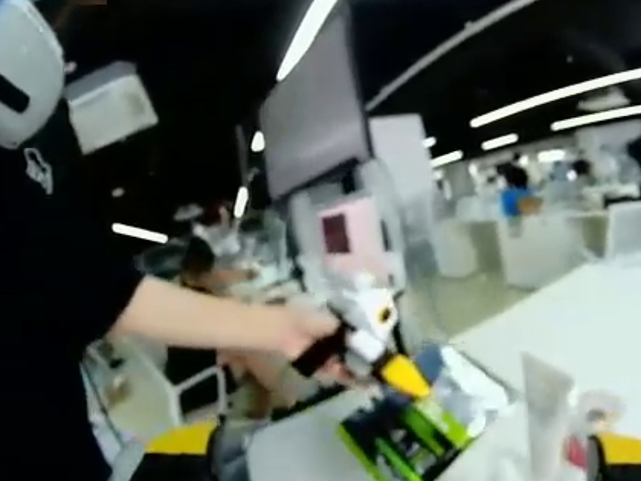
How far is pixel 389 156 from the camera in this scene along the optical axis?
4.420m

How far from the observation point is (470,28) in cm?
237.3

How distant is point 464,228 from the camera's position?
3470mm

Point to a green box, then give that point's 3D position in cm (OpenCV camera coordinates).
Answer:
[403, 446], at (6.5, 18.2, 23.9)

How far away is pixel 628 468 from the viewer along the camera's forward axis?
0.121 feet

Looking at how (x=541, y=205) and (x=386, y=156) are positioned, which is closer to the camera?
(x=541, y=205)

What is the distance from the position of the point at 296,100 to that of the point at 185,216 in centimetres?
514.9

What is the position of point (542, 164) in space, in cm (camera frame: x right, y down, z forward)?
(338.0, -135.4, 416.8)

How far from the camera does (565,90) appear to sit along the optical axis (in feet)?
11.481

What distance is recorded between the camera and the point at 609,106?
310.7 centimetres

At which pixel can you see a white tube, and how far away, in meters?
[547,431], 0.174 meters

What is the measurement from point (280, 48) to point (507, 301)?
10.407ft

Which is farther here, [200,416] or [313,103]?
[200,416]

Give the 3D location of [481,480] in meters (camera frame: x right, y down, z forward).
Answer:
(0.170, 0.277, 0.264)

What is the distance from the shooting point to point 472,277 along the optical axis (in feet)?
11.801

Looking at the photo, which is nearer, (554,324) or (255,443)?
(255,443)

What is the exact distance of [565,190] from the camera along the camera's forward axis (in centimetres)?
321.7

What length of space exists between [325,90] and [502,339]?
0.672 metres

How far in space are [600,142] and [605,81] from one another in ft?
3.373
